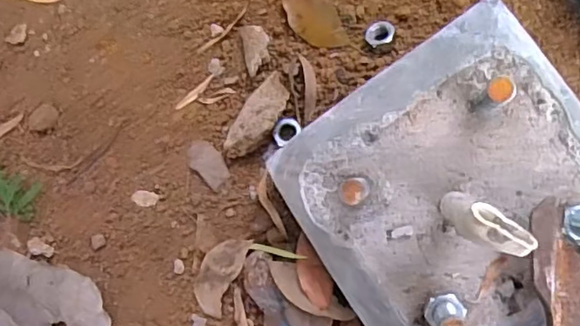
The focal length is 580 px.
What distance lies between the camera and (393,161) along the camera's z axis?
1.293ft

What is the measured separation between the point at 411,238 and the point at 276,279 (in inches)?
4.41

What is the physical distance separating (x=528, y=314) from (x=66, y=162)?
40.1 centimetres

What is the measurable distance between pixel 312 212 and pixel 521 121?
15.2 centimetres

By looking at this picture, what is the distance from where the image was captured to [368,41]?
47.3 cm

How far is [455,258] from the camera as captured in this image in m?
0.385

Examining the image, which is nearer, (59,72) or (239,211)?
(239,211)

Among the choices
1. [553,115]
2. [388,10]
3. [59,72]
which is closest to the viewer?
[553,115]

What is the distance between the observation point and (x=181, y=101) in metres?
0.517

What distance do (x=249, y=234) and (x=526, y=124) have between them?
231 millimetres

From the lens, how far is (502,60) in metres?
0.381

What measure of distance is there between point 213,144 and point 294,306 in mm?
157

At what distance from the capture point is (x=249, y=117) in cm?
47.0

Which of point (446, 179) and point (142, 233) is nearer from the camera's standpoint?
point (446, 179)

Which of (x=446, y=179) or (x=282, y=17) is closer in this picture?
(x=446, y=179)

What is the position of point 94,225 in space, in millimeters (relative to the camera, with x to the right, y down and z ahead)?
(-172, 55, 505)

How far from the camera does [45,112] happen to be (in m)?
0.540

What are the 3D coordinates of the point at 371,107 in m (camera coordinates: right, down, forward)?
(0.056, -0.038, 0.397)

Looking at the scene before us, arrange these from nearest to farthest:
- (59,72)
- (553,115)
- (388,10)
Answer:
1. (553,115)
2. (388,10)
3. (59,72)

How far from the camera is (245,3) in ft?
1.694

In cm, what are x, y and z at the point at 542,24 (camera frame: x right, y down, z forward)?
(20.0, -10.9, 45.5)

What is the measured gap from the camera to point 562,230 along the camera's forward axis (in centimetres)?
34.6

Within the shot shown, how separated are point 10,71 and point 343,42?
1.087 ft
